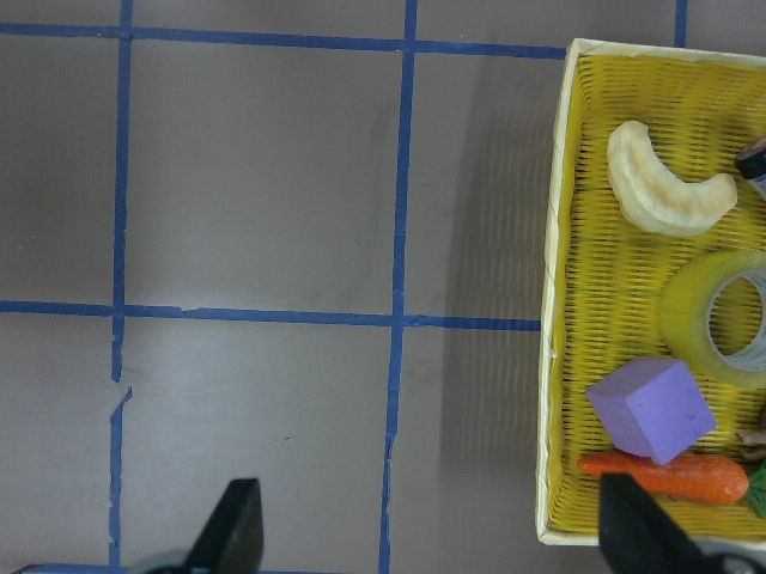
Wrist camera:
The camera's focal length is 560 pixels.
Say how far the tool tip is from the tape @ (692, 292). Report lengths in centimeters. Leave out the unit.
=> 37.5
